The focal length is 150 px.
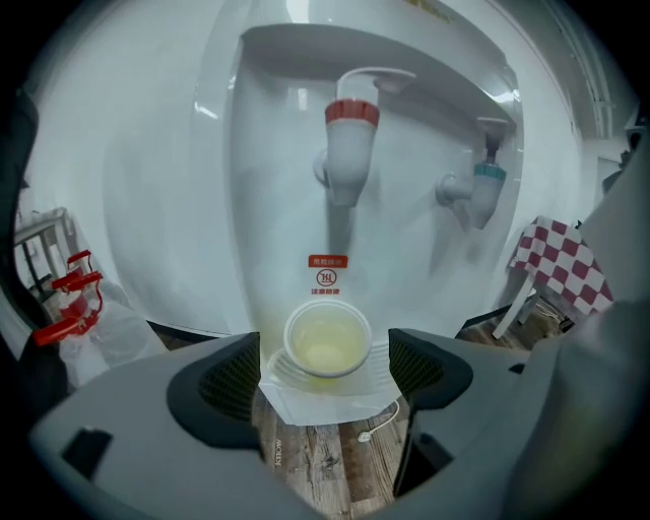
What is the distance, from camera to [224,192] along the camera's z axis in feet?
0.263

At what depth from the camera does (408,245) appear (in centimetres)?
12.2

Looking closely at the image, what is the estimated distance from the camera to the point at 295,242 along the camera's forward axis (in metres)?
0.111

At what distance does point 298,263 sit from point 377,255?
0.065m

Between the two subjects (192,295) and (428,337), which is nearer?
(428,337)

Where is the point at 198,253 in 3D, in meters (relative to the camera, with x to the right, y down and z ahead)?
(-0.352, -0.017, 0.350)

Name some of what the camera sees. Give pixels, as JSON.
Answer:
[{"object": "cup", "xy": [327, 335]}, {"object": "red tap", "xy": [351, 141]}]

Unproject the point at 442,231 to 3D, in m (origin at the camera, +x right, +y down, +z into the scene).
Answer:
(0.105, -0.026, 0.119)

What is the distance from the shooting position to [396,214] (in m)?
0.110

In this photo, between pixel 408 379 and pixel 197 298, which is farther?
pixel 197 298

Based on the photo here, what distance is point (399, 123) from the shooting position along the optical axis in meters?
0.080

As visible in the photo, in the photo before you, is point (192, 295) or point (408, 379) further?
point (192, 295)

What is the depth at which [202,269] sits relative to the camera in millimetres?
371

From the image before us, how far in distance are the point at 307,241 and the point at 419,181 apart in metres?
0.098

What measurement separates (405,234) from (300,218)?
85 mm

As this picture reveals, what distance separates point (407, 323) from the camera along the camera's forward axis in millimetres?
168

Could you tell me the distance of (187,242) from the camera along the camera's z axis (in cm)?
33.2

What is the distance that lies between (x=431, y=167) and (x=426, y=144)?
17 mm
